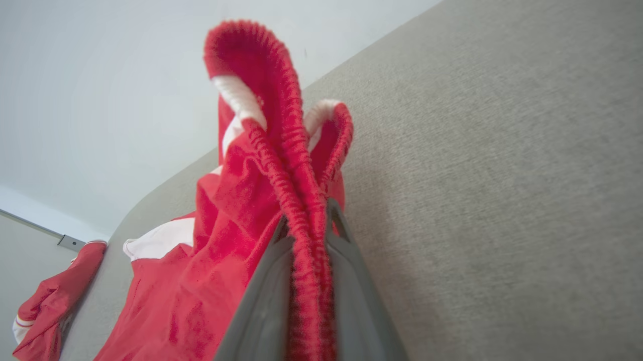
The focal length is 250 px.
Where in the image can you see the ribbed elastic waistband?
(281, 115)

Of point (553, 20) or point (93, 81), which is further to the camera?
point (93, 81)

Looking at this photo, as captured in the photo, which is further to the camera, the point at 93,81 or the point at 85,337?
the point at 93,81

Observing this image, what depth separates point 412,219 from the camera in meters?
0.137

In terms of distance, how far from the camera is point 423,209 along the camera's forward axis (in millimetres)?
137

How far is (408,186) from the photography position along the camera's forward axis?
0.150 meters

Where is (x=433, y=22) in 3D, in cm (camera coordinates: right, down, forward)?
(11.4, -18.0, 24.5)

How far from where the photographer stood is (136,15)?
44.4 cm

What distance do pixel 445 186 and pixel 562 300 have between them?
2.74 inches

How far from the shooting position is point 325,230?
3.41 inches

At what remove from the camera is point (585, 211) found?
9.7 centimetres

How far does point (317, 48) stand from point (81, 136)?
2.281ft

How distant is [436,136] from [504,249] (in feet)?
0.265

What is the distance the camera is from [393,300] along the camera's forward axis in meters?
0.123

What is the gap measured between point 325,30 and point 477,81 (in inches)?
15.25

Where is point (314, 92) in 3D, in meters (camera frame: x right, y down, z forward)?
(-0.010, -0.140, 0.318)

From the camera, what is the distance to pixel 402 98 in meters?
0.197
